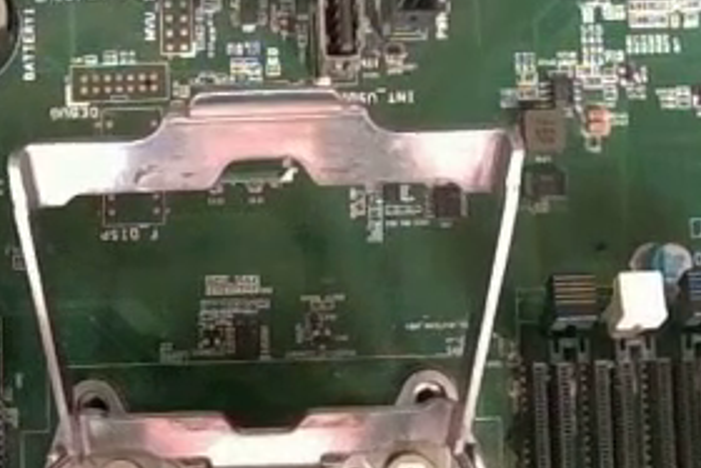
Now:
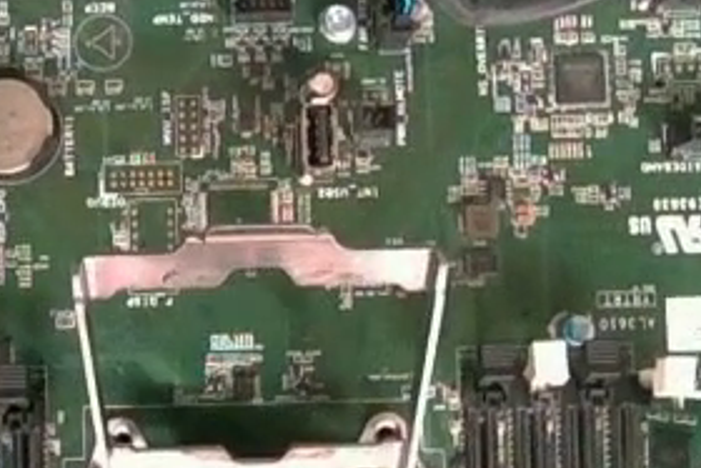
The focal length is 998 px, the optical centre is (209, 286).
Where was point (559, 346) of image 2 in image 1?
[653, 278]
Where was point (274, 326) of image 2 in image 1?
[285, 264]
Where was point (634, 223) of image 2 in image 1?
out of view
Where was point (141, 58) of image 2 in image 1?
out of view
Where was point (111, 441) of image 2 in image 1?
[78, 406]
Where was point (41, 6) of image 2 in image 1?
out of view
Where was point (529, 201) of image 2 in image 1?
[603, 106]
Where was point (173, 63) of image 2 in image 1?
out of view
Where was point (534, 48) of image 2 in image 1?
out of view
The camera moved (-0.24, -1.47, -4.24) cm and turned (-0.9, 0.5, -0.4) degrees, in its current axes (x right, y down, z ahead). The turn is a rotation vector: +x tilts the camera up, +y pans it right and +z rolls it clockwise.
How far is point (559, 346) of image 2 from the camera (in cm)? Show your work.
Match in image 1: (653, 278)
Lens distortion: small
Corrected for the turn = (653, 278) rotated by (0.9, -0.5, 0.4) degrees = (643, 265)
Parallax in x = 643 − 559 = 84 px
Pixels from centre = 643 − 209 = 434 px
Depth = (focal length × move right − pixels from centre × move ahead) / parallax = (998 × (-0.24) − 434 × (-4.24)) / 84 = (-239.52 − (-1840.16)) / 84 = 1600.64 / 84 = 19.1 cm
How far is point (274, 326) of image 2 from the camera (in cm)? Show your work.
Match in image 1: (285, 264)
Lens distortion: small
Corrected for the turn = (285, 264) rotated by (0.9, -0.5, 0.4) degrees = (276, 249)
Parallax in y = 249 − 326 = -77 px
Pixels from centre = 249 − 286 = -37 px
Depth = (focal length × move down − pixels from centre × move ahead) / parallax = (998 × (-1.47) − (-37) × (-4.24)) / (-77) = (-1467.06 − 156.88) / (-77) = -1623.94 / (-77) = 21.1 cm
